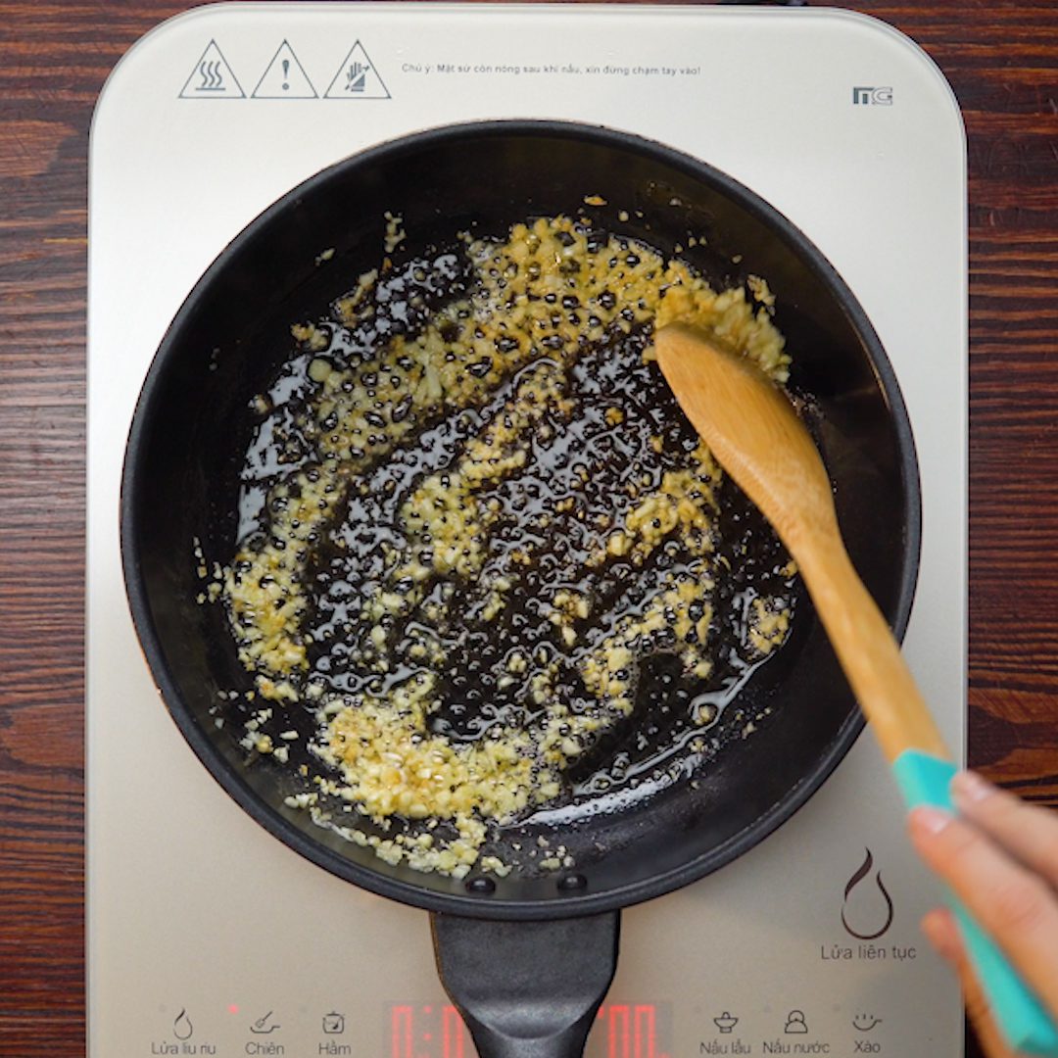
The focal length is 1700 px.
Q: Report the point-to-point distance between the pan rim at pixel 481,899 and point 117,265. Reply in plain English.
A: Roughly 25.7 cm in a straight line.
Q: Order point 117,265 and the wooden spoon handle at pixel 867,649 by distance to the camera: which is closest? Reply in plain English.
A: The nearer one is the wooden spoon handle at pixel 867,649.
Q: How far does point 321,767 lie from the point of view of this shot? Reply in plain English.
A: About 62.8 cm from the camera.
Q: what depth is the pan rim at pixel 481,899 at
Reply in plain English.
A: Somewhere near 55.4 cm.
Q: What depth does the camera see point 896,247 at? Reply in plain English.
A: The camera is 61.5 cm from point 896,247.
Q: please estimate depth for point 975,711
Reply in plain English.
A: I'd say 63.1 cm.
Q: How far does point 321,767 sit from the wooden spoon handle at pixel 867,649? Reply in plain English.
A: I get 21.4 cm.
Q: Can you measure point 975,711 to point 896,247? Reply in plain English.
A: They're about 17.4 cm apart.
